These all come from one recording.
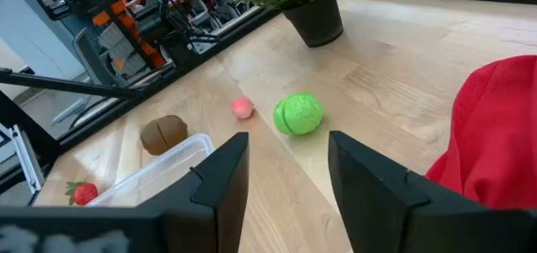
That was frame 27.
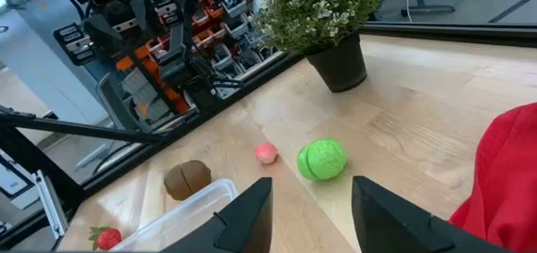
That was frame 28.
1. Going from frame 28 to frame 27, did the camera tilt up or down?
down
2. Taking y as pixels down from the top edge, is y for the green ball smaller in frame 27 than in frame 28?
yes
